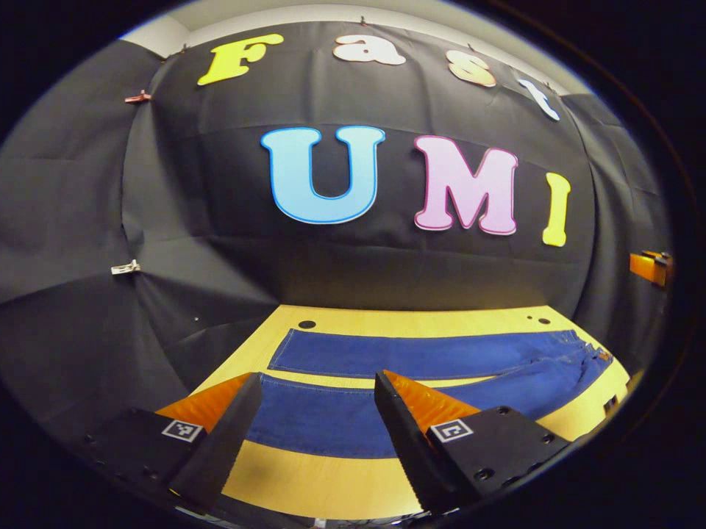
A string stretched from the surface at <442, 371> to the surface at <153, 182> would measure 1065 mm.
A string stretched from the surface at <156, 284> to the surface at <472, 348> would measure 1068 mm.
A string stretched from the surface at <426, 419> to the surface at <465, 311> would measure 812 mm.
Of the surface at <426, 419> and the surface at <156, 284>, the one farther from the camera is the surface at <156, 284>.
